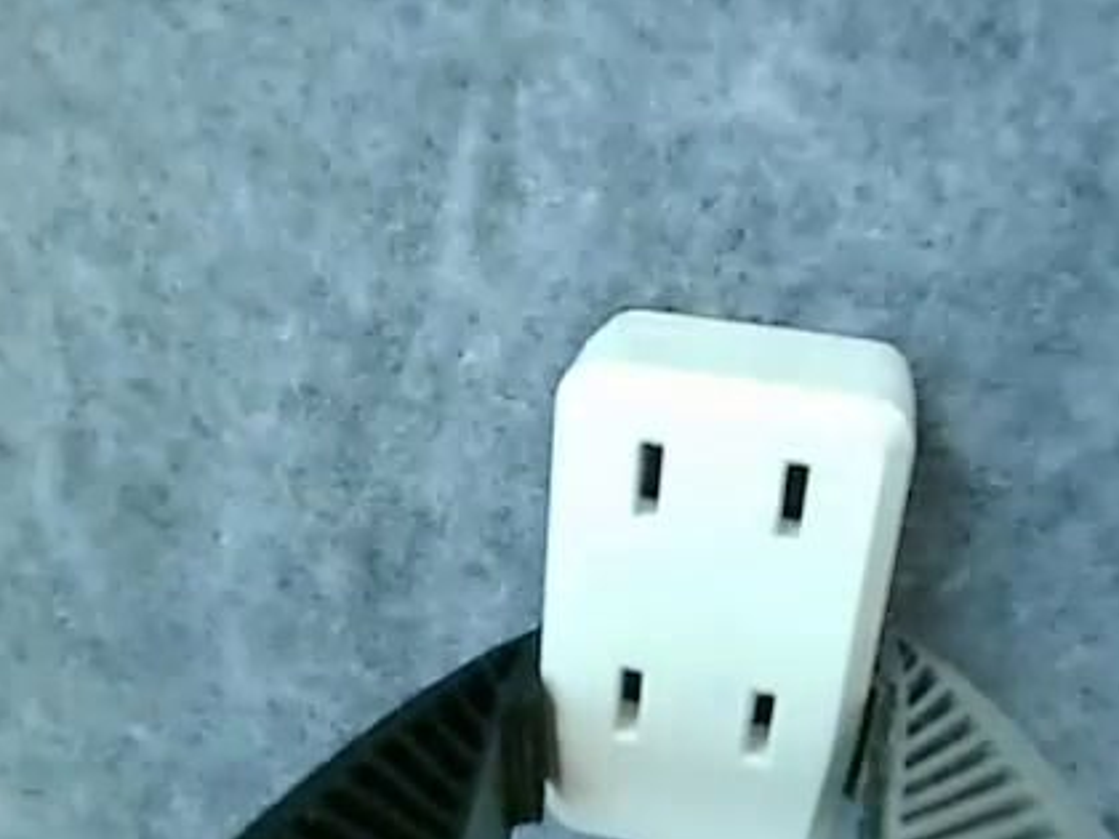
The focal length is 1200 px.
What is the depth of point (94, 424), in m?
0.116
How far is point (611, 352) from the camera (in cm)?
9.5
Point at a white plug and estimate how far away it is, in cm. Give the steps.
Pixel: (731, 459)
Edges: (546, 581), (880, 623)
Size in the image = sqrt((880 - 546)**2 + (623 - 581)**2) = 337 px
Physical size ~ 2.8 cm
Depth = focal length * physical size / size in the image = 1200 * 2.8 / 337 = 10.0 cm
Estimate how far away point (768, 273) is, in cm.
10.3
